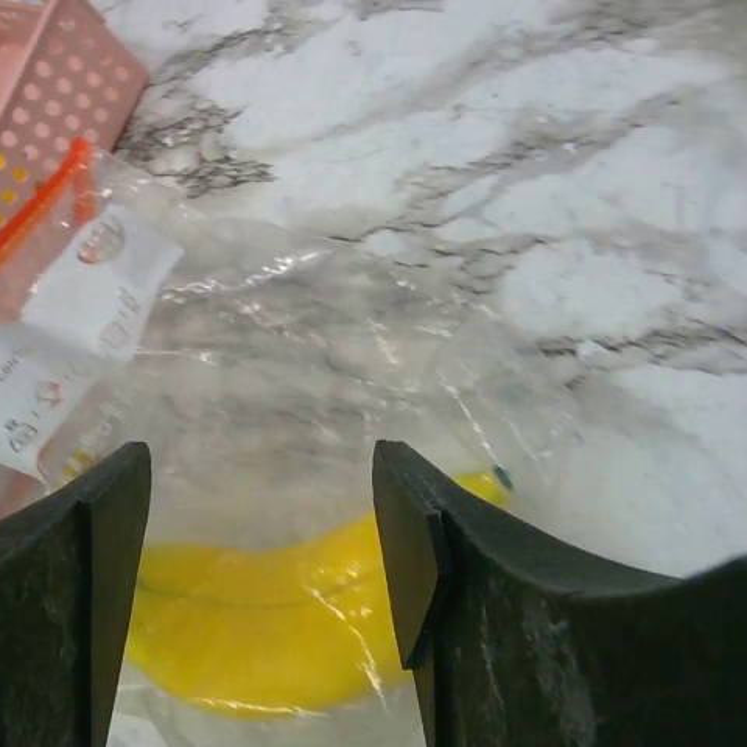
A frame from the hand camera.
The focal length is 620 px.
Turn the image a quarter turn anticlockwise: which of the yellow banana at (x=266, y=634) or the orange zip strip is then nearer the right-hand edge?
the yellow banana
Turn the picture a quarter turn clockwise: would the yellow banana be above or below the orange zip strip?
below
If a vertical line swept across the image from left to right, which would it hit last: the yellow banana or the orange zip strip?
the yellow banana
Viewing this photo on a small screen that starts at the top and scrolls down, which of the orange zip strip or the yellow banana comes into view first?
the orange zip strip
